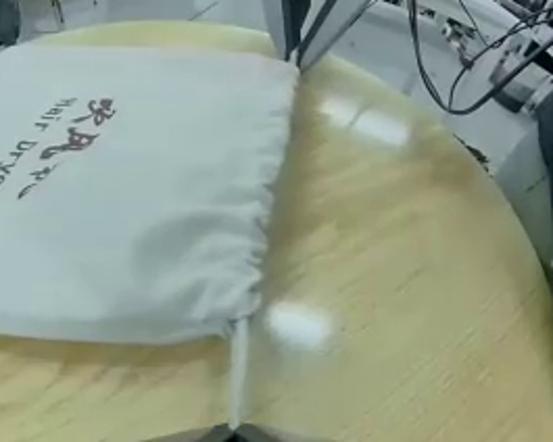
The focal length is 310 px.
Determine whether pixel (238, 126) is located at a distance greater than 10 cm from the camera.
Yes
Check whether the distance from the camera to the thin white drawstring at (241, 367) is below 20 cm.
Yes
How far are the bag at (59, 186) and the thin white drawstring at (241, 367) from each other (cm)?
13.4 cm
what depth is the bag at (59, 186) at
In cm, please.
14.7 cm
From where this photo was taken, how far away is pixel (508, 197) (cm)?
27.8 cm
